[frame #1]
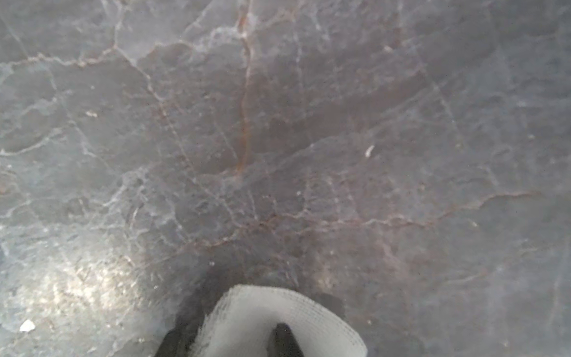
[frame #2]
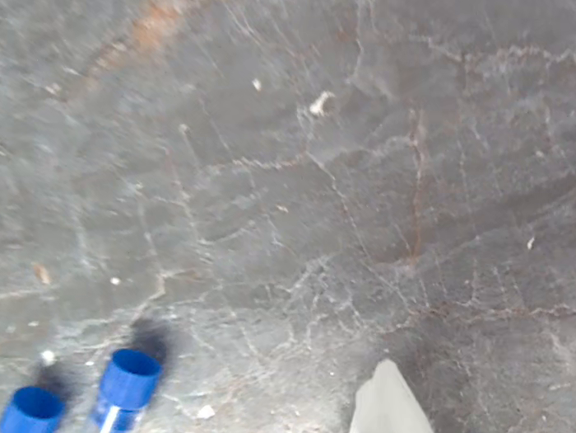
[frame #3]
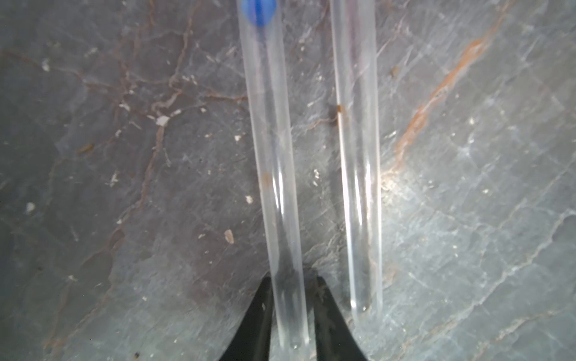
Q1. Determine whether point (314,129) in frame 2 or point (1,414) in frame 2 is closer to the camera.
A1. Point (314,129) in frame 2

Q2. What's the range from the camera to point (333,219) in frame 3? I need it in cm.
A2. 9.2 cm

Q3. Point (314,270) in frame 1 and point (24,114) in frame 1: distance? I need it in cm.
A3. 9.0 cm

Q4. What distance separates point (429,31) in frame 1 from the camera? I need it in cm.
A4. 9.0 cm

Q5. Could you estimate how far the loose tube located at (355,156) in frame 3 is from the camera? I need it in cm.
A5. 8.7 cm

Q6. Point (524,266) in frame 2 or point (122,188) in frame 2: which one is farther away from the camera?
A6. Point (122,188) in frame 2

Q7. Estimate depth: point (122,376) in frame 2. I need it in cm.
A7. 16.8 cm

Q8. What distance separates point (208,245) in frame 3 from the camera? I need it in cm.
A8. 9.3 cm

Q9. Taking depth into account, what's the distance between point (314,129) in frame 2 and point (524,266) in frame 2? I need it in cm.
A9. 7.4 cm

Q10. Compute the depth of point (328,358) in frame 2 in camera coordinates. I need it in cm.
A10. 16.9 cm

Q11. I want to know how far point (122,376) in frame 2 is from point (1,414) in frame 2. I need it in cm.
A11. 5.4 cm

